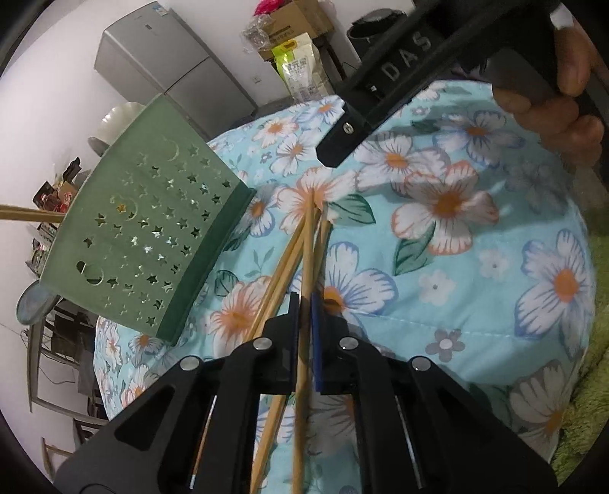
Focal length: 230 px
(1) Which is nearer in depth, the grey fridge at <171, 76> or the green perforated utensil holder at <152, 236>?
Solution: the green perforated utensil holder
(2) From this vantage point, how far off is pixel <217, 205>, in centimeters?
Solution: about 21.0 centimeters
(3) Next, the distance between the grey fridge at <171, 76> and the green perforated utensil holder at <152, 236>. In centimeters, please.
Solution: about 190.8 centimeters
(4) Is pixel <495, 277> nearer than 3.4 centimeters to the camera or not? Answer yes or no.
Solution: no
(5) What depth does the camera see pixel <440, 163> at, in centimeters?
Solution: about 13.8 centimeters
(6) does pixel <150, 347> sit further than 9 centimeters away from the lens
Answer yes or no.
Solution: yes
